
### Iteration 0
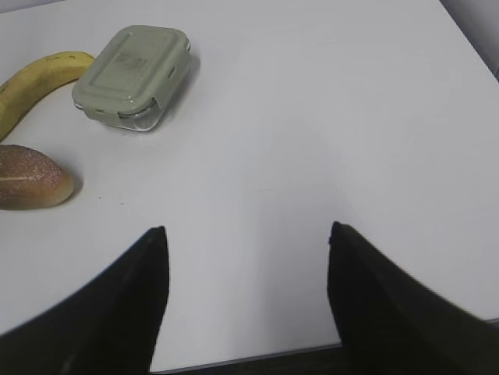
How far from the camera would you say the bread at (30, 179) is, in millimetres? 380 mm
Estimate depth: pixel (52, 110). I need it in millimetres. 503 mm
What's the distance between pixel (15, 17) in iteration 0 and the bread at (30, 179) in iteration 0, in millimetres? 416 mm

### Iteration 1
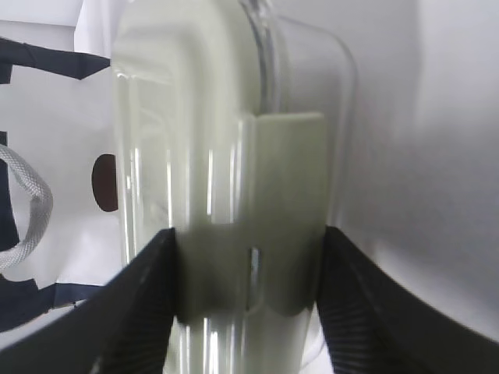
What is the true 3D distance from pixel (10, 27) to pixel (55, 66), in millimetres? 590 mm

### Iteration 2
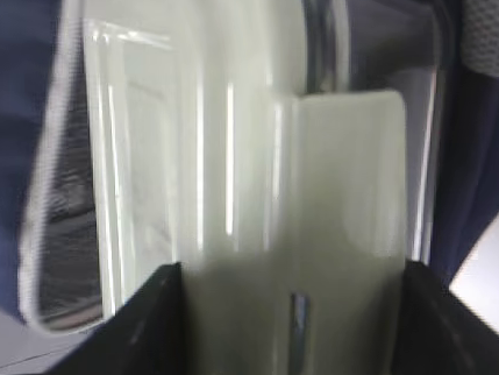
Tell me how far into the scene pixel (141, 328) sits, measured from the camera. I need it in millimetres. 92 mm
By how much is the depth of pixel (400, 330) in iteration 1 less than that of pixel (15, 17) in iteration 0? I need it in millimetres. 578 mm
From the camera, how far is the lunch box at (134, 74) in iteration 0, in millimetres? 429 mm

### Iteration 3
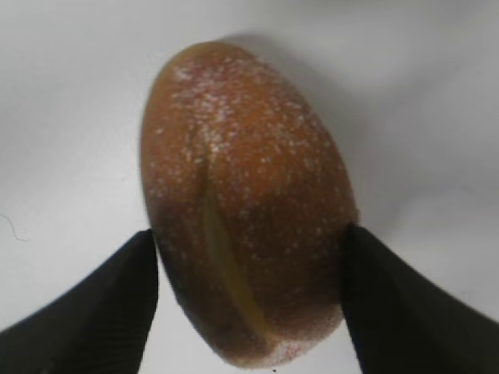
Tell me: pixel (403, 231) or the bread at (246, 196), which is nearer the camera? The bread at (246, 196)
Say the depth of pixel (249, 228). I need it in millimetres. 104 mm
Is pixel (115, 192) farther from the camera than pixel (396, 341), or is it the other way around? Pixel (115, 192)
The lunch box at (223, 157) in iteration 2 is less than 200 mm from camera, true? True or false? True
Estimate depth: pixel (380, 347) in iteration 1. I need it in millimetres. 66 mm
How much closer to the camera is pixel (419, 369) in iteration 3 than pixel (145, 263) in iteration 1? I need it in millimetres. 22 mm
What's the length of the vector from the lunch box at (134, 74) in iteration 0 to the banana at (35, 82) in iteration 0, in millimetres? 167 mm
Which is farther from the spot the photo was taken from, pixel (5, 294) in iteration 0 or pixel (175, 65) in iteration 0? Pixel (175, 65) in iteration 0
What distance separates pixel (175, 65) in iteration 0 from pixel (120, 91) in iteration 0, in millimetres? 70 mm
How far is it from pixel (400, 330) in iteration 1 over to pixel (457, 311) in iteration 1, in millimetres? 51 mm
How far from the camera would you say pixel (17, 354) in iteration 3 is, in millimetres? 63 mm
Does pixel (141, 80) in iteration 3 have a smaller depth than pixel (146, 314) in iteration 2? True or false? False
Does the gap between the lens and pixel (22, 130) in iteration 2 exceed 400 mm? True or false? False
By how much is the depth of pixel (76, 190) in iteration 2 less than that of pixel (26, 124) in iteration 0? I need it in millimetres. 311 mm
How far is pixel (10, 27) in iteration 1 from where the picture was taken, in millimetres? 792 mm
